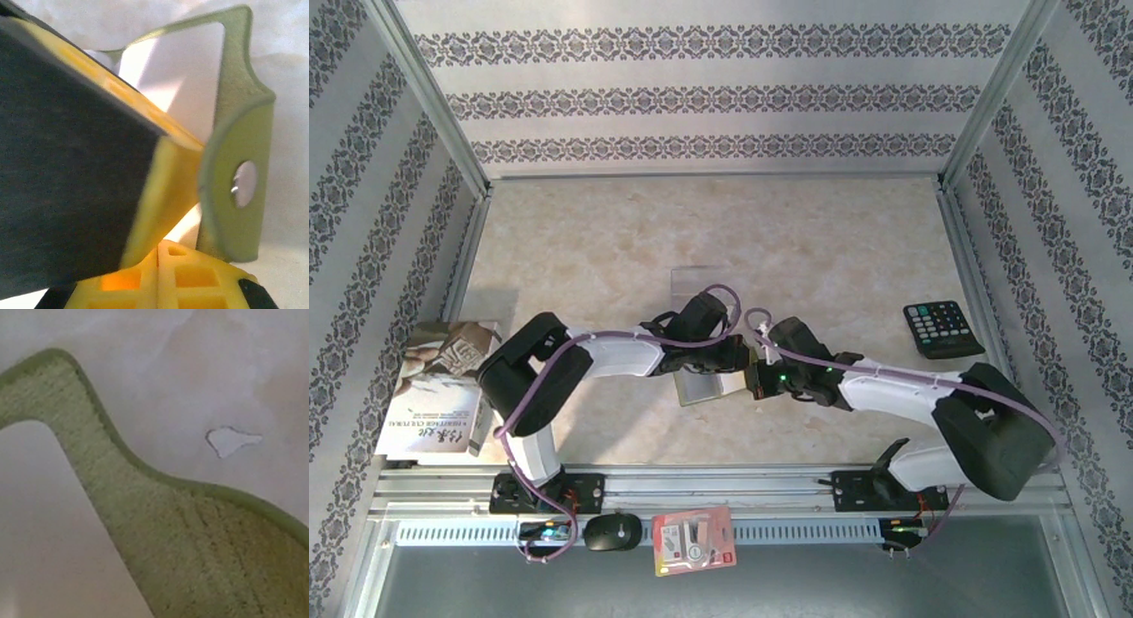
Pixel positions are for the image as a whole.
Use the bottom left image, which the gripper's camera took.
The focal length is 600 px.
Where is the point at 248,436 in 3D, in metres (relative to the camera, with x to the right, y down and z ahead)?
(0.021, -0.006, 0.133)

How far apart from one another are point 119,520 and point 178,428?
0.03 metres

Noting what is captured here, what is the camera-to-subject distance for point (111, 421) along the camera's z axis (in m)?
0.11

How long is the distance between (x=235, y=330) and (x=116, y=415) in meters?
0.04

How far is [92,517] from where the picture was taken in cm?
10.4

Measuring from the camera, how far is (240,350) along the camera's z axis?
12.9cm

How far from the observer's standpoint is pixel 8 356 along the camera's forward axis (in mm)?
98

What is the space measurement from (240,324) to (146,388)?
29 mm

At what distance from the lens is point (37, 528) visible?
9.8 centimetres

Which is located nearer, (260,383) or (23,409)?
(23,409)

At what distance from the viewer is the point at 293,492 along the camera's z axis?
0.14 metres

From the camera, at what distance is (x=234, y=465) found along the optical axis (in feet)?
0.43

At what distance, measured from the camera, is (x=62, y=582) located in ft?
0.33

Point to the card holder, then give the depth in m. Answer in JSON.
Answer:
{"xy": [219, 558], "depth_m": 0.098}

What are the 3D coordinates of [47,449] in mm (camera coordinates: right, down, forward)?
(-17, -2, 100)

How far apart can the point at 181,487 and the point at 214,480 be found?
0.03 m

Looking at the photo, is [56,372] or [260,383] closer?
[56,372]
